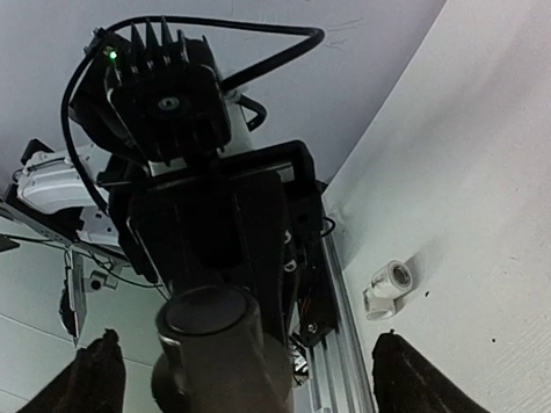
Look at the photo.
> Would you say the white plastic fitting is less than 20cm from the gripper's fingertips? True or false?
False
